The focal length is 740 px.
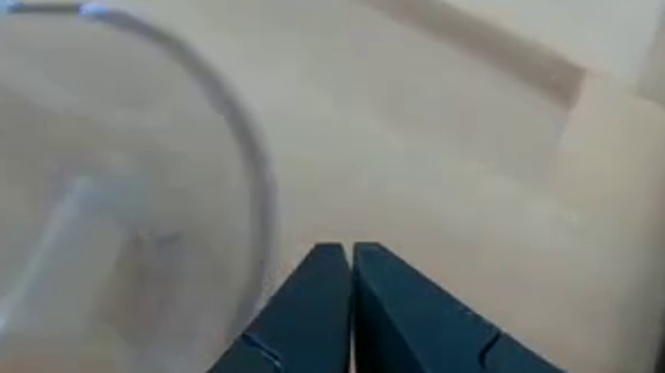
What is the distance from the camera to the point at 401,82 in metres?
0.219

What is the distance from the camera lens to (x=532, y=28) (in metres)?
0.230

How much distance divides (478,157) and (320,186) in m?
0.048

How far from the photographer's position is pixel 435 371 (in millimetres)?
71

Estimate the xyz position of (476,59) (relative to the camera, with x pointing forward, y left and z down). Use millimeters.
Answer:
(225, -43, -38)

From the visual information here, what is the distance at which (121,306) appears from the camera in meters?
0.193

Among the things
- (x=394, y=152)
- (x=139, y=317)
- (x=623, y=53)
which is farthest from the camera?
(x=623, y=53)

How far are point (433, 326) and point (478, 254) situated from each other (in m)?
0.138

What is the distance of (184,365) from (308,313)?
12.2 cm

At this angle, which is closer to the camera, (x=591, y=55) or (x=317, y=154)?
(x=317, y=154)

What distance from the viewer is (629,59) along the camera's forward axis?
0.771ft

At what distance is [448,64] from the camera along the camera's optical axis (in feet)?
0.731

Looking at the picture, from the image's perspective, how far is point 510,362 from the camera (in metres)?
0.072

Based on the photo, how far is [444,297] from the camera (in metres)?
0.089

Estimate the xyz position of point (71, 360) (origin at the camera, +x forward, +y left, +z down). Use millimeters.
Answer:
(189, 67, 45)

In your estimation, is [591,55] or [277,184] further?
[591,55]

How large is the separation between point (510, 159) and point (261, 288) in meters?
0.083

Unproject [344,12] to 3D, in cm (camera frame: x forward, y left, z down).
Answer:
(21.9, -0.3, -5.2)

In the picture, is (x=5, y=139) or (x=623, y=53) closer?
(x=5, y=139)

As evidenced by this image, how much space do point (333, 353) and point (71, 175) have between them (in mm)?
143

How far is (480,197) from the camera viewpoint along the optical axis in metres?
0.218

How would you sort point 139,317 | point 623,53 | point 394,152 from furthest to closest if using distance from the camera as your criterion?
point 623,53 → point 394,152 → point 139,317

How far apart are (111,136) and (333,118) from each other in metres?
0.062
